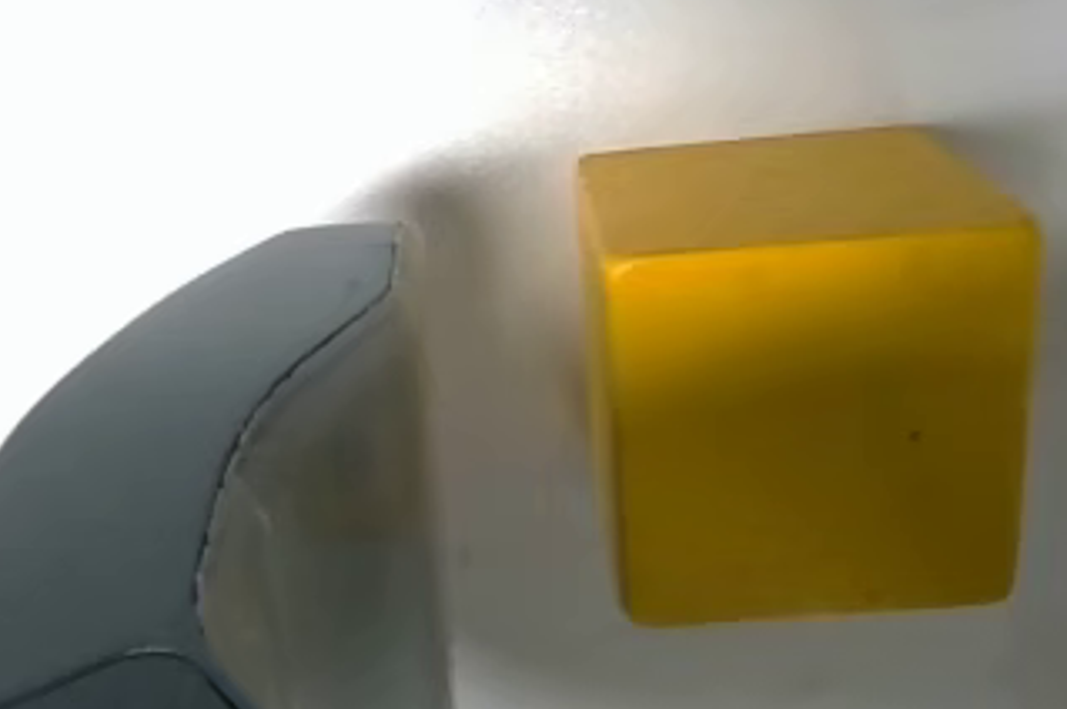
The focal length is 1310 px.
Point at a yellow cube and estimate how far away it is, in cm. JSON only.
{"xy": [807, 302], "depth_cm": 12.0}
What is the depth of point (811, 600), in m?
0.13
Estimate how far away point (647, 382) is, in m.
0.12
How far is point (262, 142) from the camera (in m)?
0.16
